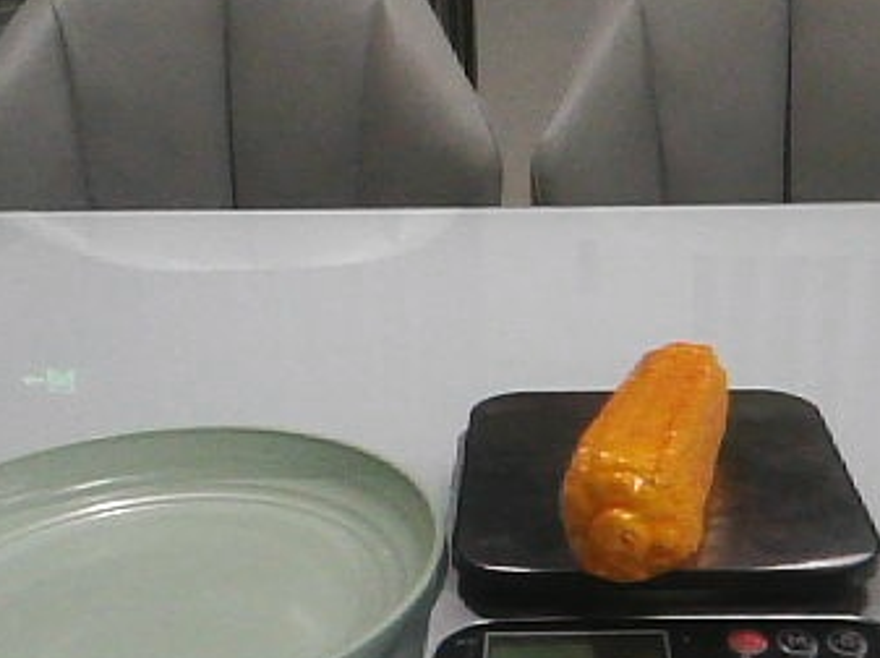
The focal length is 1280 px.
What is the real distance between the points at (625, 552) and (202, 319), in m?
0.46
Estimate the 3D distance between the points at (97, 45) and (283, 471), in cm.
83.9
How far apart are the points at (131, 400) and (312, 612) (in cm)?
24.4
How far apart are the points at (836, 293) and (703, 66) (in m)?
0.51
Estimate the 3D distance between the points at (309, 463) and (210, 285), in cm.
34.4
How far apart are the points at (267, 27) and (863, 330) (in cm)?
74.7
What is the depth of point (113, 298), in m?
0.78
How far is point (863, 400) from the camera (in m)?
0.62
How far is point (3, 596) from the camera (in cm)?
44.6
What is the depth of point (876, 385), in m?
0.64
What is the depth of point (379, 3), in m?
1.20
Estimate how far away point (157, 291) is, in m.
0.79
